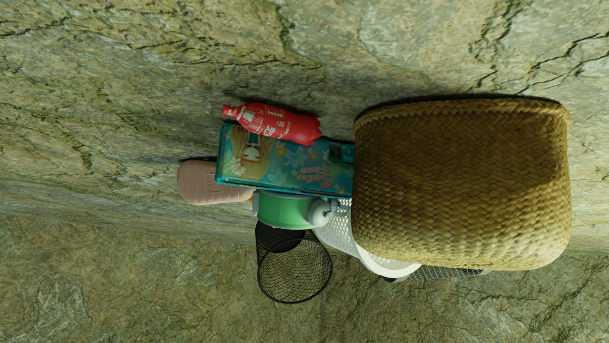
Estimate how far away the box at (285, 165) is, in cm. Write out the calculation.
Opposite edges: (217, 152), (354, 170)
True size: about 21.8 cm
Apparent size = sqrt((354 - 217)^2 + (170 - 152)^2) = 138 px
Focal length: about 440 px
Distance from the camera = focal length * true size / apparent size = 440 * 21.8 / 138 = 69.5 cm
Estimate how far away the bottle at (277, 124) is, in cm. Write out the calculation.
Opposite edges: (221, 108), (321, 134)
True size: about 14.0 cm
Apparent size = sqrt((321 - 221)^2 + (134 - 108)^2) = 103 px
Distance from the camera = focal length * true size / apparent size = 440 * 14.0 / 103 = 59.8 cm
